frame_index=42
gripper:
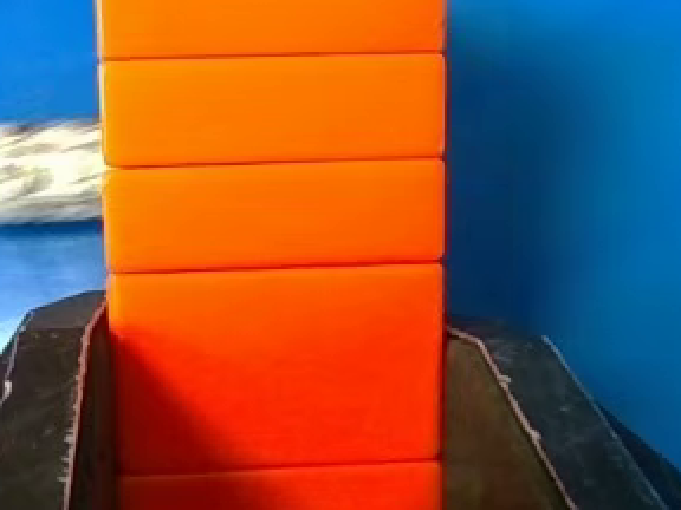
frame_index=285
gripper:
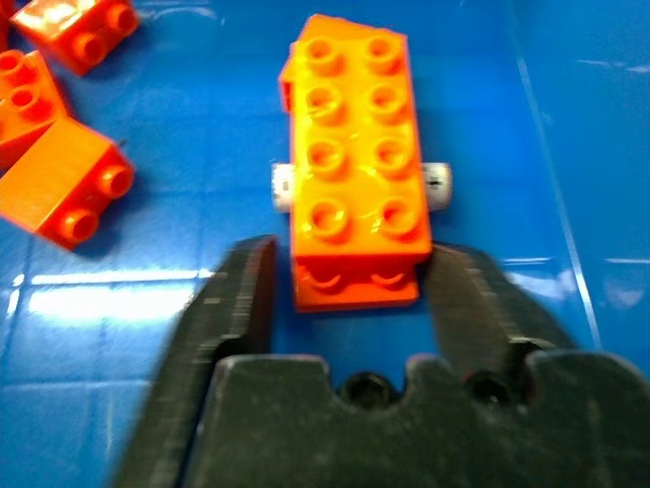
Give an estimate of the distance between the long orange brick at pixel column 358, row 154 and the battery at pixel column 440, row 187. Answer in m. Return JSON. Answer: {"result_m": 0.026}
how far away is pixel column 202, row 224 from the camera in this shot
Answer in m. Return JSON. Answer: {"result_m": 0.114}
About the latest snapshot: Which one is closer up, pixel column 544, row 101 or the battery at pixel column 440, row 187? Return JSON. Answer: {"result": "battery at pixel column 440, row 187"}
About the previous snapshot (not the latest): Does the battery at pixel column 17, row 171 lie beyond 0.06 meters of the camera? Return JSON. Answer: {"result": true}
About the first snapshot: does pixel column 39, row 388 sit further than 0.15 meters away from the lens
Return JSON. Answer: {"result": false}
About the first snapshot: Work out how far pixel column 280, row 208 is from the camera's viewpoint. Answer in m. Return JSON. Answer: {"result_m": 0.090}
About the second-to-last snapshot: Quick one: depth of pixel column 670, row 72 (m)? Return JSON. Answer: {"result_m": 0.126}
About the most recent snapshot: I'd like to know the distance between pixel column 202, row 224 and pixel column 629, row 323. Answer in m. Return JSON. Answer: {"result_m": 0.118}
